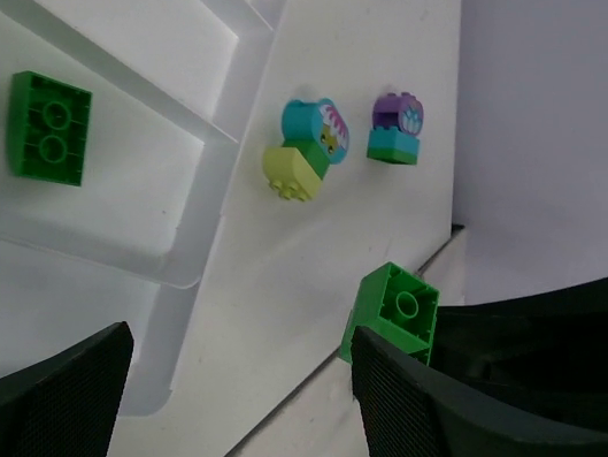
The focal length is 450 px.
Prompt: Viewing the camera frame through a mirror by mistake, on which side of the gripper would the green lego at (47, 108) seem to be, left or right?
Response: right

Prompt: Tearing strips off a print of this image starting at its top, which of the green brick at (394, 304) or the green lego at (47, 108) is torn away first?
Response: the green lego

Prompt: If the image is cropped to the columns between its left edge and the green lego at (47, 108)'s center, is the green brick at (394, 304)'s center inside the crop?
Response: no

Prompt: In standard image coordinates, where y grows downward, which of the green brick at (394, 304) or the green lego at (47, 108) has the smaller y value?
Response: the green lego

